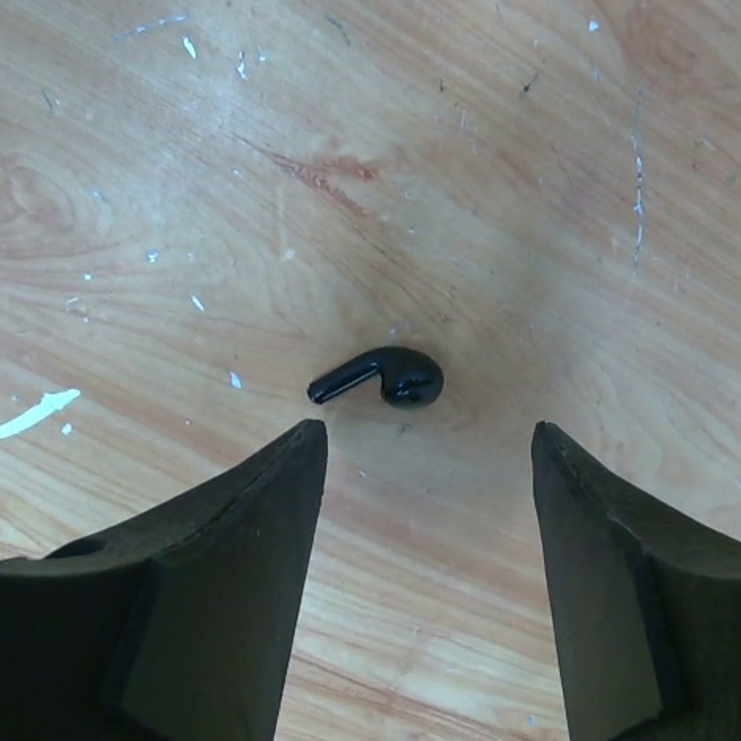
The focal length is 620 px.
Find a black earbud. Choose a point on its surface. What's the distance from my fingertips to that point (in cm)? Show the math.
Where the fingertips would meet: at (427, 439), depth ≈ 14.9 cm
Black earbud: at (412, 377), depth ≈ 14.9 cm
Forward = object depth − fingertip depth = 14.9 − 14.9 = 0.0 cm
Right of the fingertips ≈ -0.4 cm
Down from the fingertips ≈ -1.5 cm
Distance = √(forward² + right² + down²) = √(0.0² + (-0.4)² + (-1.5)²) = 1.6 cm
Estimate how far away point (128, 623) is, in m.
0.06
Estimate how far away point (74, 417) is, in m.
0.15
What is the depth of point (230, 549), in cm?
8.7
